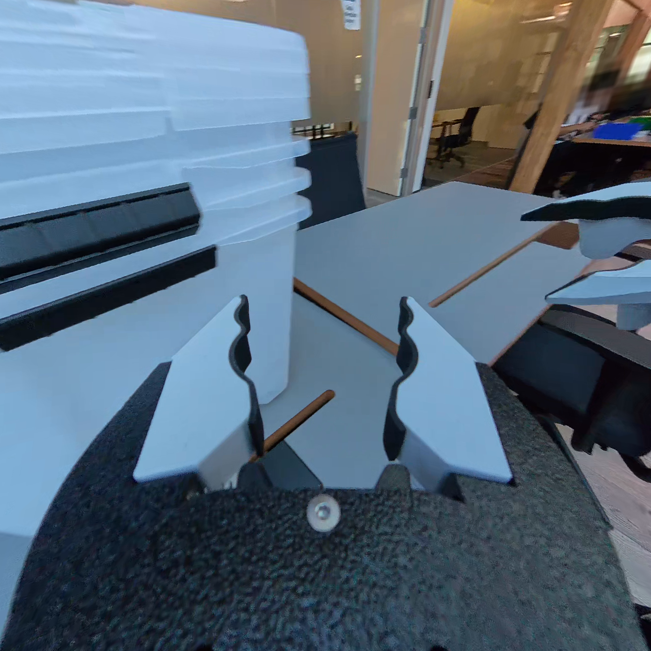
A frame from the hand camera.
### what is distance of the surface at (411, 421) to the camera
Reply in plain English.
Roughly 71 millimetres from the viewpoint.

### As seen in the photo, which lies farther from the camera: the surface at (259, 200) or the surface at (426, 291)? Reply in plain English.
The more distant is the surface at (426, 291).

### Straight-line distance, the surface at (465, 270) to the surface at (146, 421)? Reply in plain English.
I get 815 millimetres.

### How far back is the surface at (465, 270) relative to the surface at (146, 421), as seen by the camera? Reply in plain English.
About 672 millimetres further away.

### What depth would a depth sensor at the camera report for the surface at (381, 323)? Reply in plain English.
It's roughly 583 millimetres from the lens.

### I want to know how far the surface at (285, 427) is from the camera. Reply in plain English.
Looks like 435 millimetres.

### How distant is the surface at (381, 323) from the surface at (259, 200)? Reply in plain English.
approx 405 millimetres

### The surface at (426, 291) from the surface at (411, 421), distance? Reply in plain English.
My estimate is 651 millimetres.

